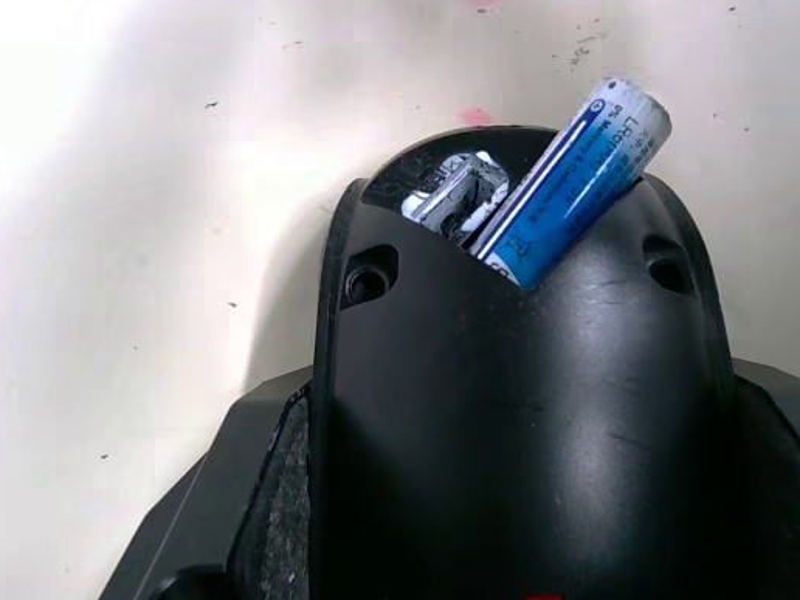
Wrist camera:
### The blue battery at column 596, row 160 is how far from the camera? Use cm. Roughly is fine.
Roughly 9 cm.

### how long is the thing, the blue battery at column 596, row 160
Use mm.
Roughly 34 mm.

